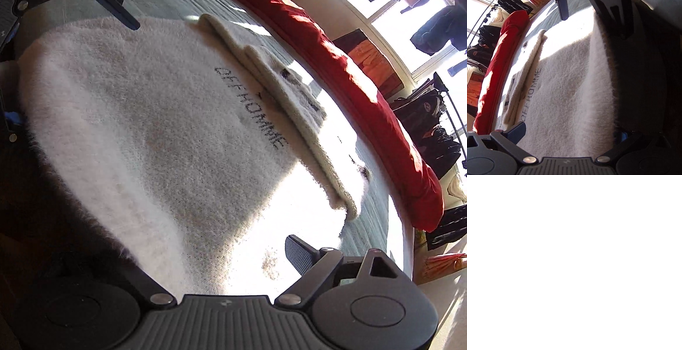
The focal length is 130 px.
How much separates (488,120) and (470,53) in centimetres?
117.4

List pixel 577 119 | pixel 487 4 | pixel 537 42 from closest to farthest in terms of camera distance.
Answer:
pixel 577 119
pixel 537 42
pixel 487 4

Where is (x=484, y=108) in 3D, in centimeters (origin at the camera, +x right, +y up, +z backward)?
(-62.8, -14.2, -71.1)

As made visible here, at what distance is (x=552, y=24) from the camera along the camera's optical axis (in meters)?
0.43

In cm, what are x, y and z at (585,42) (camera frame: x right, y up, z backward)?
(2.2, 8.5, -23.0)

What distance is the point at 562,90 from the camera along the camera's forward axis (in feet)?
0.73

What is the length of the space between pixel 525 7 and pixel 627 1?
2.29m

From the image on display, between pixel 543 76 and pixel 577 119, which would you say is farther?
pixel 543 76

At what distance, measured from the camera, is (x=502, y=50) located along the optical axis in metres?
0.83

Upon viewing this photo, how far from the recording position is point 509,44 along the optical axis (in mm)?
863

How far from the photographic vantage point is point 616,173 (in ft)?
0.16

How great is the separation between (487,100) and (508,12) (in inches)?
81.70

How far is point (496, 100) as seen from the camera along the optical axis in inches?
30.21

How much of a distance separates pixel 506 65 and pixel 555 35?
2.201ft

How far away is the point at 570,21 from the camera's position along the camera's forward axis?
314 millimetres

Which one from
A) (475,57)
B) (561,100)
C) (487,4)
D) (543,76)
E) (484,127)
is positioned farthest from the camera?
(487,4)

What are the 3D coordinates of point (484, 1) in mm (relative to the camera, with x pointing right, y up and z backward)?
(-2027, 2040, -1826)

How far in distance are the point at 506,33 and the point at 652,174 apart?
1140 mm

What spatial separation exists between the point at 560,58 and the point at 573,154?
0.643 feet

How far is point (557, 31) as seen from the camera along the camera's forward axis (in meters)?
0.34

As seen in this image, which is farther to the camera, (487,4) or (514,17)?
(487,4)

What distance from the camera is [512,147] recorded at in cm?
6.6
